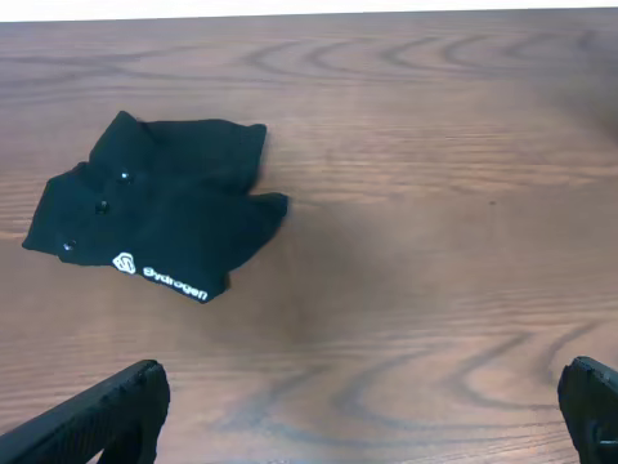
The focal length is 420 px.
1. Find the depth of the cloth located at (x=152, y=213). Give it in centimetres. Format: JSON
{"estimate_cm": 40.9}
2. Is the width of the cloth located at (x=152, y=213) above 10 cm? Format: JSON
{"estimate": true}
